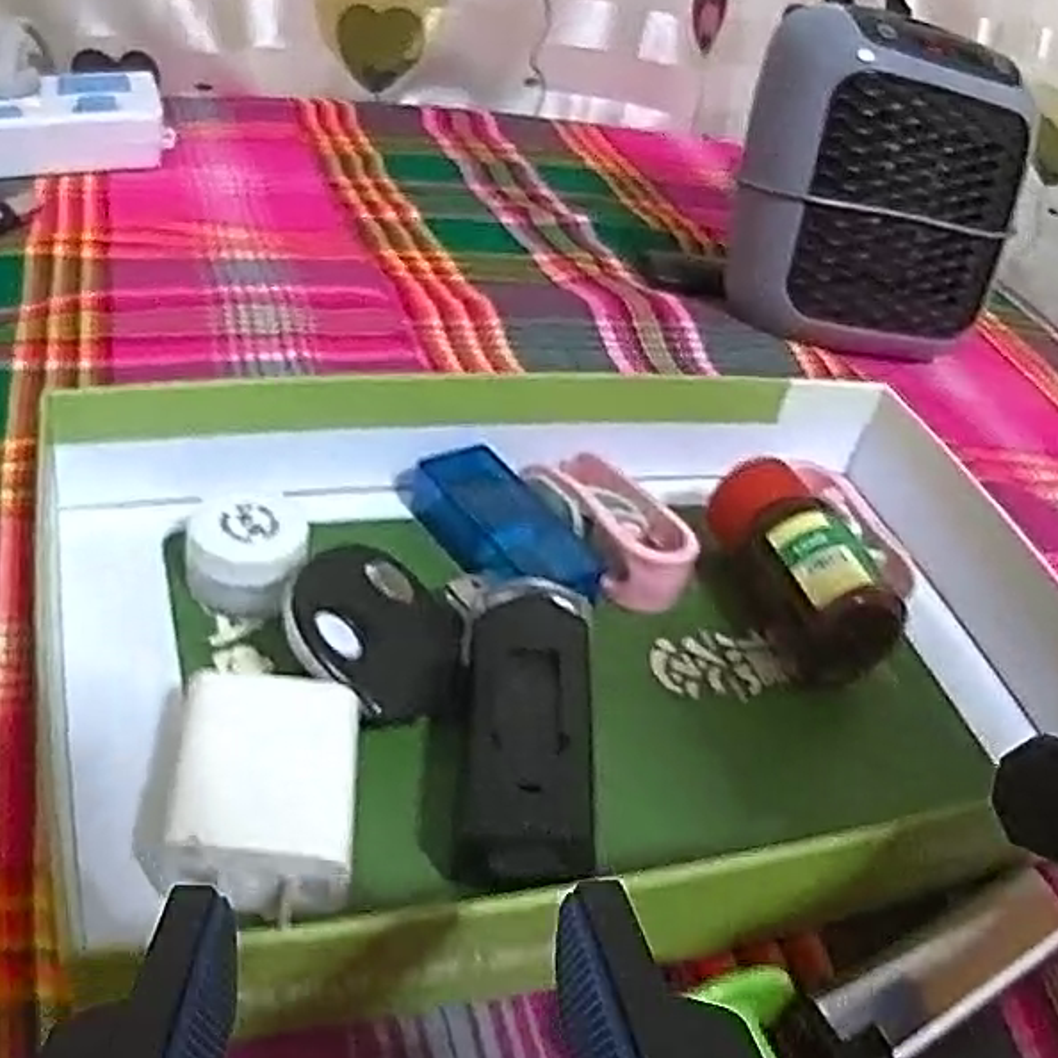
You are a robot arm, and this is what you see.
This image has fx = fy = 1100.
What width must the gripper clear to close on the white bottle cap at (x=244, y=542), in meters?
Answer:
Maybe 0.026 meters.
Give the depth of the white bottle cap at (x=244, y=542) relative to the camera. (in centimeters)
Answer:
Maybe 23.5 centimeters.
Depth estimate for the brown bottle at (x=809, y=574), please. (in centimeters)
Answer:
It's roughly 23.9 centimeters from the lens.
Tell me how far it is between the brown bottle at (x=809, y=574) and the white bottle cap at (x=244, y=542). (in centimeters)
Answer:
I get 12.8 centimeters.
